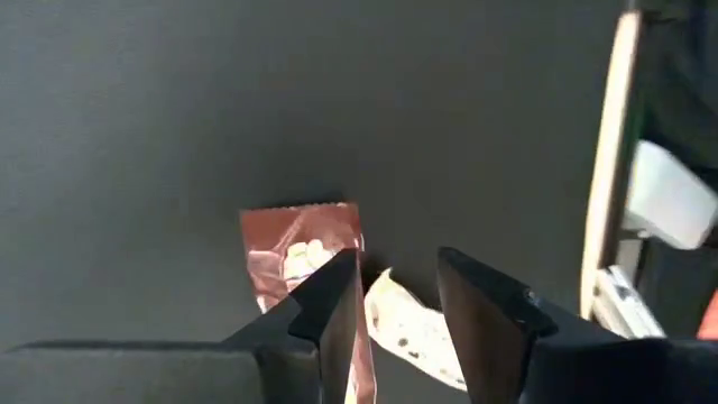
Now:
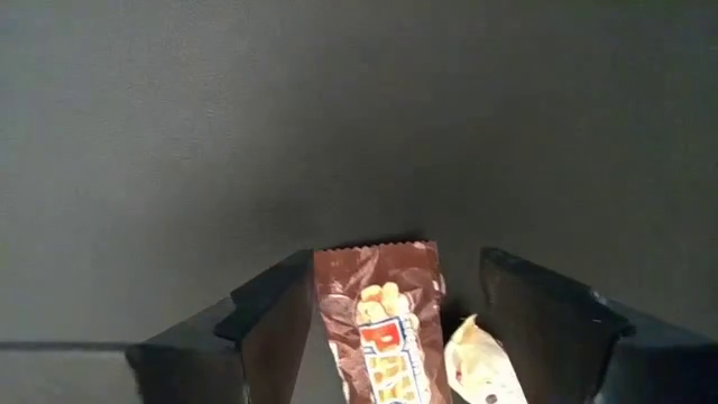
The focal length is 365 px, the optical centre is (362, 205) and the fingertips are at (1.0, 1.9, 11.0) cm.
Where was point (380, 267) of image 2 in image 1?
[306, 226]
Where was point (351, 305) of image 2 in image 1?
[279, 261]
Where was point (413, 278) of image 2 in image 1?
[336, 237]
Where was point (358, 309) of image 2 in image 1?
[285, 264]
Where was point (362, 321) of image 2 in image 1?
[290, 275]
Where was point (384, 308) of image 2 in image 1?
[309, 262]
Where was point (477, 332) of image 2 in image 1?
[391, 284]
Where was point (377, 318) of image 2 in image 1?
[303, 272]
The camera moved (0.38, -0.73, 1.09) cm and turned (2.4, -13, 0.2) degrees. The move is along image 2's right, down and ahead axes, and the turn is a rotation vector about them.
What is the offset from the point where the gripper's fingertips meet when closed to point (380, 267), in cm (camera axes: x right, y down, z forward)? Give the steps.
Match in image 1: (306, 226)
Lens distortion: small
Without the rotation = (306, 226) rotated by (-2.4, 13, -0.2) degrees = (389, 241)
Shift in y = 241 - 267 = -26 px
Pixels from centre = 241 - 205 = 36 px
Depth = (focal length × move down - pixels from centre × move ahead) / shift = (365 × (-0.73) - 36 × 1.09) / (-26) = (-266.45 - 39.24) / (-26) = -305.69 / (-26) = 11.8 cm
Right of the camera = (x - centre x) × depth / focal length = (380 - 362) × 11.8 / 365 = 0.6 cm
Down from the camera = (y - centre y) × depth / focal length = (267 - 205) × 11.8 / 365 = 2.0 cm
From the fingertips = (right, down, depth) - fingertips = (0.6, 2.0, 11.8) - (1.0, 1.9, 11.0) = (-0.4, 0.1, 0.8) cm
Between the fingers? maybe
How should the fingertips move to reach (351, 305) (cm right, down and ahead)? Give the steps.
Match in image 1: (279, 261)
Lens distortion: small
Without the rotation = (279, 261) rotated by (-2.4, 13, -0.2) degrees = (363, 275)
Shift in y = 275 - 305 = -30 px
Pixels from centre = 275 - 205 = 70 px
Depth = (focal length × move down - pixels from centre × move ahead) / shift = (365 × (-0.73) - 70 × 1.09) / (-30) = (-266.45 - 76.3) / (-30) = -342.75 / (-30) = 11.4 cm
Right of the camera = (x - centre x) × depth / focal length = (351 - 362) × 11.4 / 365 = -0.3 cm
Down from the camera = (y - centre y) × depth / focal length = (305 - 205) × 11.4 / 365 = 3.1 cm
From the fingertips = (right, down, depth) - fingertips = (-0.3, 3.1, 11.4) - (1.0, 1.9, 11.0) = (-1.3, 1.2, 0.4) cm
Between the fingers? maybe
